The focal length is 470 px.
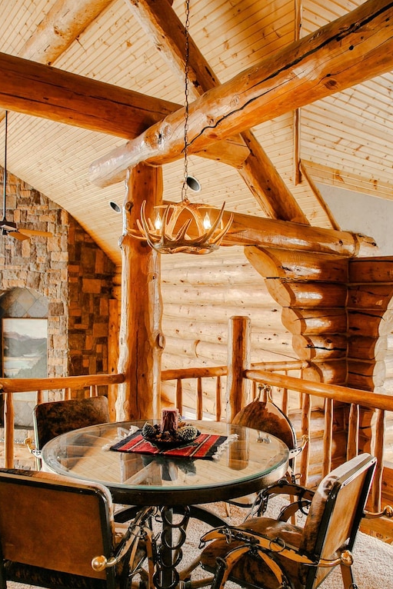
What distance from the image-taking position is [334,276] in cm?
525

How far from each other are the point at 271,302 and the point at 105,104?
3057mm

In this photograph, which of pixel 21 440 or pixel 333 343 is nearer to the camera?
pixel 333 343

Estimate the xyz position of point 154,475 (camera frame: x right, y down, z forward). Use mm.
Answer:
(-170, 729, 1837)

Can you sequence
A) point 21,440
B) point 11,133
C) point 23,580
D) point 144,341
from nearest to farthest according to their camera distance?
point 23,580 < point 144,341 < point 11,133 < point 21,440

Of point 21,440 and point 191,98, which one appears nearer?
point 191,98

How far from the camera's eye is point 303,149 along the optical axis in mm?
4698

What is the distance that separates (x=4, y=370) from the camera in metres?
8.82

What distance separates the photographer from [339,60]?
2.37 m

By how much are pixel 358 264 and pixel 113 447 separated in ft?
13.1

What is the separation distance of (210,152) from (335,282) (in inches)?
84.6

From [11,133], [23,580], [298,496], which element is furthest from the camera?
[11,133]

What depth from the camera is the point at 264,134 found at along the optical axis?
468 cm

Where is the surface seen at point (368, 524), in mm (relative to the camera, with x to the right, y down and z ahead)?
(1048, 1397, 2746)

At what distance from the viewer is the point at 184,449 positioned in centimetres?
214

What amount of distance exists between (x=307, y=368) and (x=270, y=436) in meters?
2.87

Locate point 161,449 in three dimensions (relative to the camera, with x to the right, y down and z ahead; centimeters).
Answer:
(-16, 72, 212)

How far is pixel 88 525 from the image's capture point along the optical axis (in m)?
1.49

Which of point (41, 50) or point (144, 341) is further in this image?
point (41, 50)

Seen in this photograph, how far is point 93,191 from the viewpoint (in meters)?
7.11

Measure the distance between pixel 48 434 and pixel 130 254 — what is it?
5.80ft

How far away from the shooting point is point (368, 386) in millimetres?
5173

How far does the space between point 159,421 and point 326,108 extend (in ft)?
11.1
